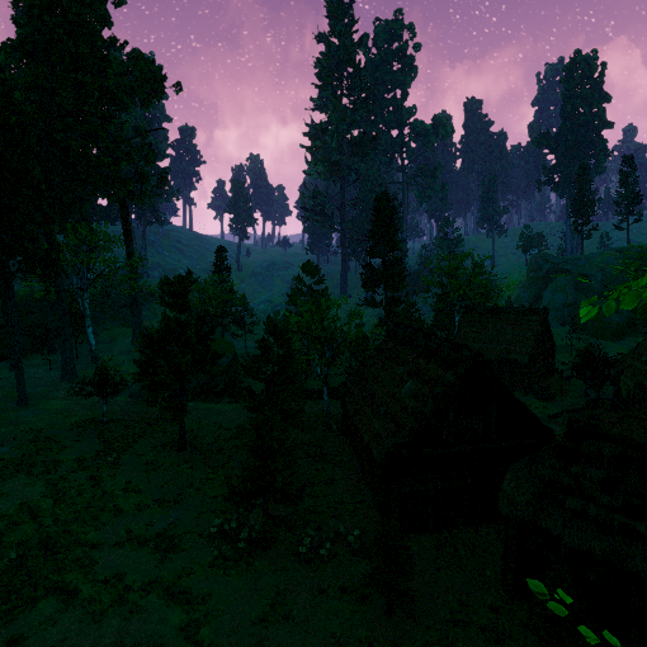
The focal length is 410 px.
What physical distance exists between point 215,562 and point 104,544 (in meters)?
5.31

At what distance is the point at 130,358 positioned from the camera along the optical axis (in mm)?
54077

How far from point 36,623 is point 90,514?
263 inches

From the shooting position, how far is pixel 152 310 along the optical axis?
240ft

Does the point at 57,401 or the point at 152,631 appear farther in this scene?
the point at 57,401

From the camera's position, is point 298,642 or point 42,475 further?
point 42,475

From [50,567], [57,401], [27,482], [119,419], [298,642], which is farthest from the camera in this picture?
[57,401]

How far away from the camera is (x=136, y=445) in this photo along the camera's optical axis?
28.0 metres

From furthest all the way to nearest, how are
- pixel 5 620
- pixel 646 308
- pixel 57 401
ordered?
pixel 57 401
pixel 5 620
pixel 646 308

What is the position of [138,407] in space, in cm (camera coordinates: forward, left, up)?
(3770, 1638, -754)

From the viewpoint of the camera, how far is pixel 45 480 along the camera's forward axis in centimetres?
2352

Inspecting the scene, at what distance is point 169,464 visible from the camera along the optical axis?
24638mm

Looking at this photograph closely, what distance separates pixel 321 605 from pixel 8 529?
48.2 feet

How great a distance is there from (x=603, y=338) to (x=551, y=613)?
186 ft

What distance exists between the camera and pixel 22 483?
75.9 ft

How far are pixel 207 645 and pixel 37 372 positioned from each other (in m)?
44.0

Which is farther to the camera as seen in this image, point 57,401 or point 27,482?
point 57,401

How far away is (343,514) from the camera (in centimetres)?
2000

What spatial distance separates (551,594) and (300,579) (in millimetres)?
9325

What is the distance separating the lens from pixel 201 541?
1868 cm

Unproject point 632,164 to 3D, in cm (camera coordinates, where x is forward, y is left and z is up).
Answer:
(6914, -5576, 2865)

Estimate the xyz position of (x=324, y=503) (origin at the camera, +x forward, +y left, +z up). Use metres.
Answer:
(21.20, -0.12, -9.27)

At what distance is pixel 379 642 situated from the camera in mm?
13248
